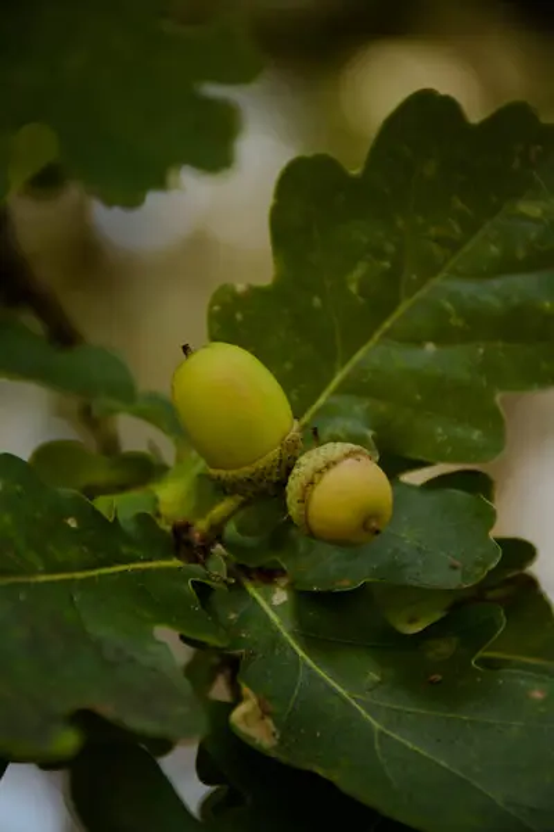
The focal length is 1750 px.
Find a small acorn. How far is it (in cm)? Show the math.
Pixel: (237, 418)
Opposite edges: (198, 350), (274, 487)
Size in pixels = sqrt((274 - 198)^2 + (487 - 350)^2) = 157 px
True size ≈ 2.4 cm
Distance from the camera = focal length * true size / size in pixels = 1750 * 2.4 / 157 = 26.8 cm
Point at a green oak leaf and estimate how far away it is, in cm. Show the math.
Pixel: (399, 549)
Opposite edges: (233, 555), (488, 533)
Size in pixels = sqrt((488 - 233)^2 + (555 - 533)^2) = 256 px
True size ≈ 4.1 cm
Distance from the camera = focal length * true size / size in pixels = 1750 * 4.1 / 256 = 28.0 cm
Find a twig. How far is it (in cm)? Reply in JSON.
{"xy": [219, 516], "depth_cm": 28.8}
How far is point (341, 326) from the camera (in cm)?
31.0
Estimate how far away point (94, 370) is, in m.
0.34
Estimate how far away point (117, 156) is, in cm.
39.8
